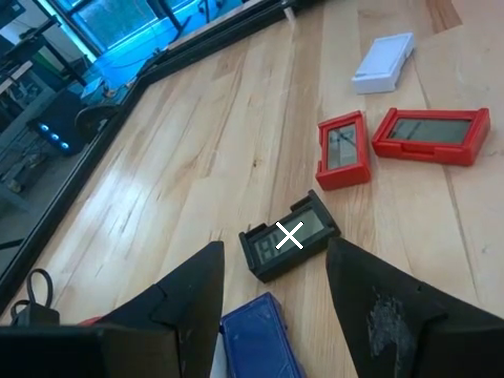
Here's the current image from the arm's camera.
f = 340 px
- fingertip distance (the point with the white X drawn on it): 114 mm
